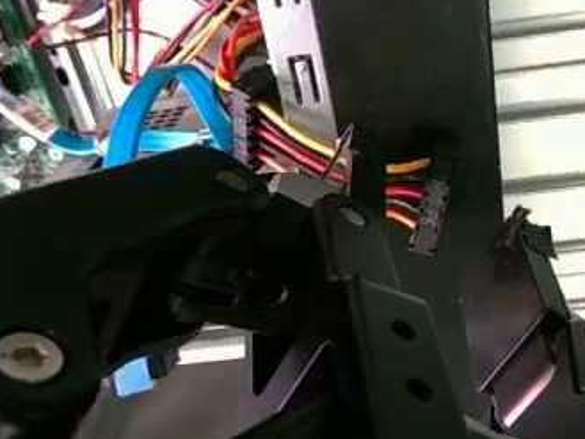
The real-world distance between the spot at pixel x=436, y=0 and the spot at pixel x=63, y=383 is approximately 114 millimetres.
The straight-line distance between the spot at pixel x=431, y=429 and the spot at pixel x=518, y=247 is 73 millimetres.
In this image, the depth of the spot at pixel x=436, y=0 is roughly 149 millimetres.
